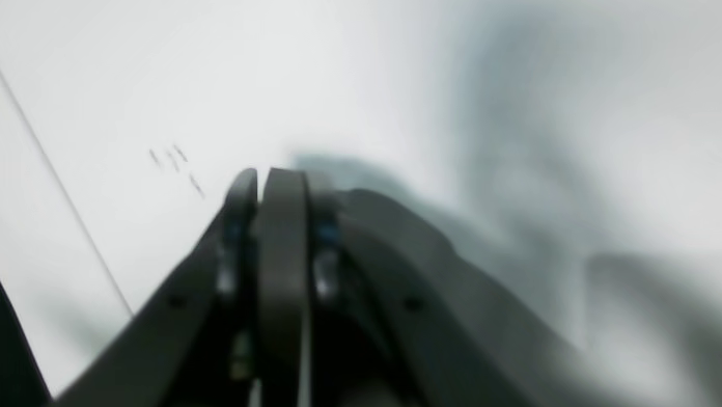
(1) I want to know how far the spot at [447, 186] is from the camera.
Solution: 13.5 centimetres.
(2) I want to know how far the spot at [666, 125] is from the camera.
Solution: 12.4 centimetres.
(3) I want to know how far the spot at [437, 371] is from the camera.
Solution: 7.1 centimetres.
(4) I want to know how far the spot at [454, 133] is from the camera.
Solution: 13.4 centimetres.
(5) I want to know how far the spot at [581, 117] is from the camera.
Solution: 12.7 centimetres.
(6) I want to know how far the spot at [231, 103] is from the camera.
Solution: 14.7 centimetres.
